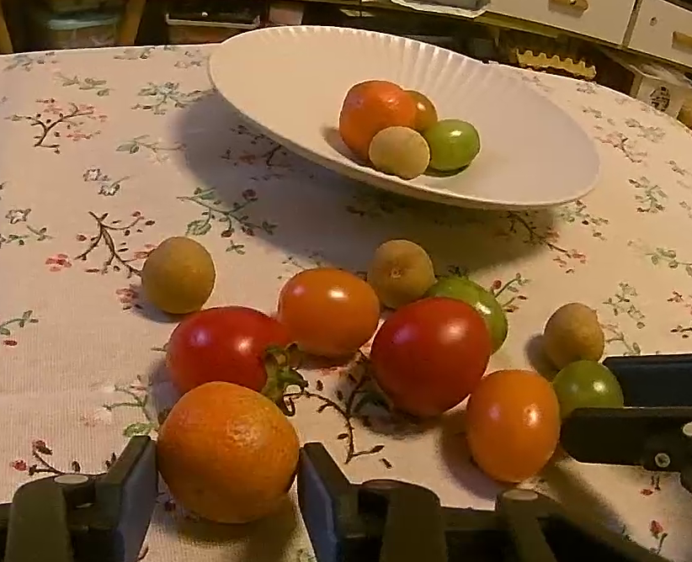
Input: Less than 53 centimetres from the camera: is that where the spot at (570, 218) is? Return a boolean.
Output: True
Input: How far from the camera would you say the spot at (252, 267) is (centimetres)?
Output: The camera is 24.7 centimetres from the spot at (252, 267).
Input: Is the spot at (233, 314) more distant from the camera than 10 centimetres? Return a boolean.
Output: True
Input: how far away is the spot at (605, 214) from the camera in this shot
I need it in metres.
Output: Around 0.351 metres.
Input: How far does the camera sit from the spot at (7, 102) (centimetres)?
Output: Maybe 30.8 centimetres.
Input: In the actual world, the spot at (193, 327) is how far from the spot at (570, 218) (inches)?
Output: Close to 9.3 inches.
